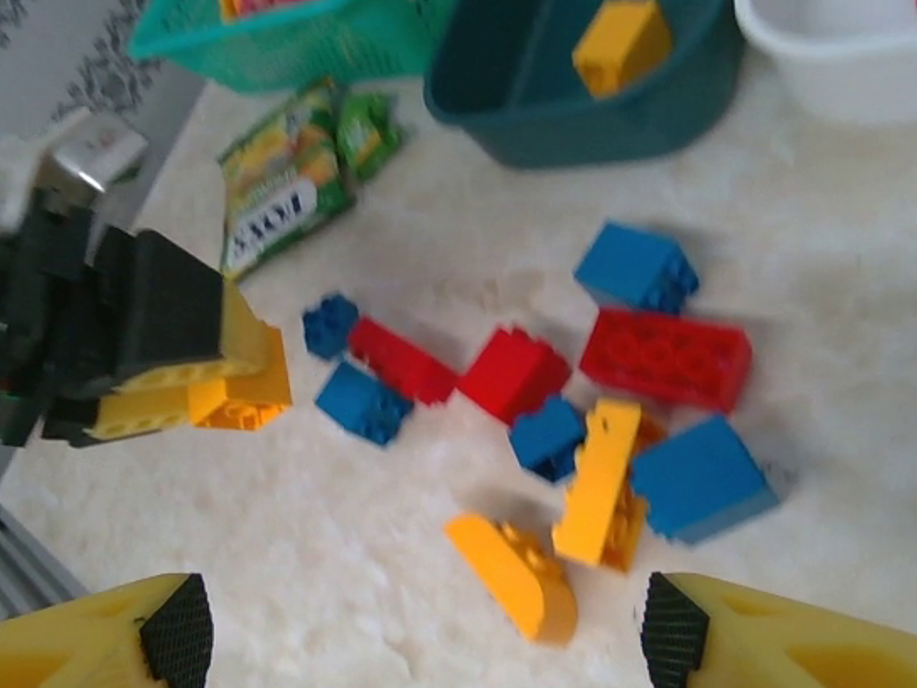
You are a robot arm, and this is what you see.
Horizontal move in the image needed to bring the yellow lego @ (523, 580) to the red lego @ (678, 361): right.
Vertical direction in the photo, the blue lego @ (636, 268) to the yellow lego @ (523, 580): down.
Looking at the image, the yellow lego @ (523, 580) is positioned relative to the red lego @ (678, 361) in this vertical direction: down.
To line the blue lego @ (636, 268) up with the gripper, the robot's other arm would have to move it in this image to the left.
